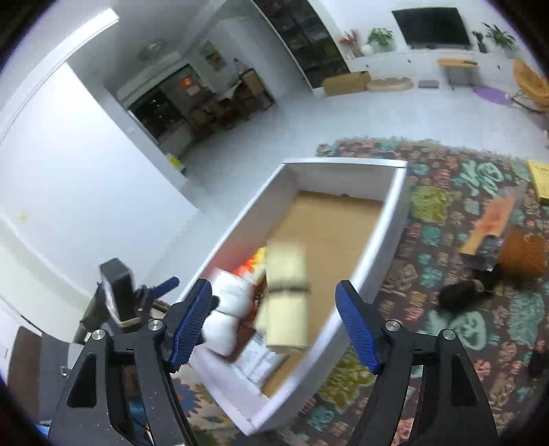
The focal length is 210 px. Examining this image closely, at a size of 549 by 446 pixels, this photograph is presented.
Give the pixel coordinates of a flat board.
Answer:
(487,226)

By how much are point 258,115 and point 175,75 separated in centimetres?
242.6

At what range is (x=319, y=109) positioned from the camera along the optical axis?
2359 mm

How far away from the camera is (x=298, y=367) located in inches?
8.37

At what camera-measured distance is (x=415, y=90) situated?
1.613 m

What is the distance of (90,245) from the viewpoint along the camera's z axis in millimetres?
1455

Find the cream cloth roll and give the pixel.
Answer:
[287, 302]

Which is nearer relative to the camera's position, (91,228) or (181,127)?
(91,228)

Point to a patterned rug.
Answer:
[463,329]

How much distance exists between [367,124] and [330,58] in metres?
1.578

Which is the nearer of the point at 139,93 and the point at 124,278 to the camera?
the point at 124,278

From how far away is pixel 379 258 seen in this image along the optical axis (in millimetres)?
301

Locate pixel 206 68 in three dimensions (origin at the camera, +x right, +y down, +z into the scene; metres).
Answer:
(-1.489, -3.634, 3.679)

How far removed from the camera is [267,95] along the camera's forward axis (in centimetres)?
347.9

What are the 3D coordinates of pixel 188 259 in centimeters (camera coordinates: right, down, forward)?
(-67.4, 26.0, 163.7)

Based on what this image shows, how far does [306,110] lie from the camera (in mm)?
2542

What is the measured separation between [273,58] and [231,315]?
443.2 cm

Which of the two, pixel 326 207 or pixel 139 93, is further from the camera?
pixel 139 93

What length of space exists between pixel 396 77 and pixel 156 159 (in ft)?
11.301

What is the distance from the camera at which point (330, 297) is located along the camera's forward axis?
34.9 centimetres
